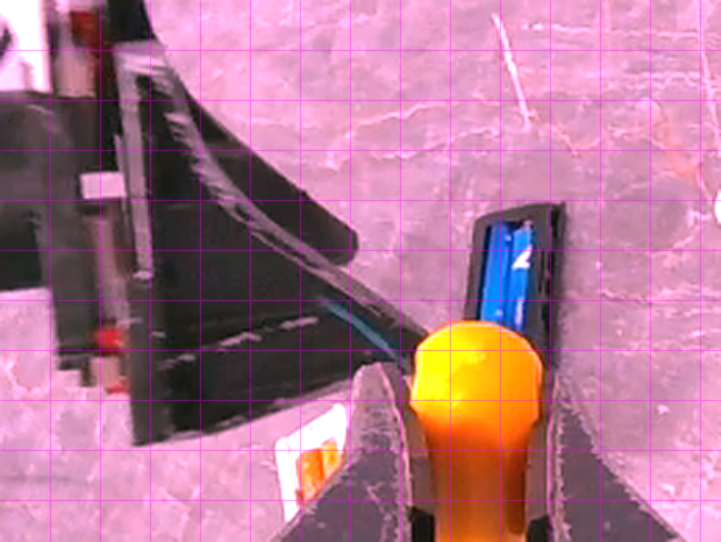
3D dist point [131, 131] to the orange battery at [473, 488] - 16 cm
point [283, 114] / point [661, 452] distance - 28 cm
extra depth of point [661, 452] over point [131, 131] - 8 cm
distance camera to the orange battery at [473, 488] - 13 cm
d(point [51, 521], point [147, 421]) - 28 cm
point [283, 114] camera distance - 54 cm
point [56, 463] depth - 55 cm
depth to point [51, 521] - 53 cm
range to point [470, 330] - 13 cm
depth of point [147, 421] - 28 cm
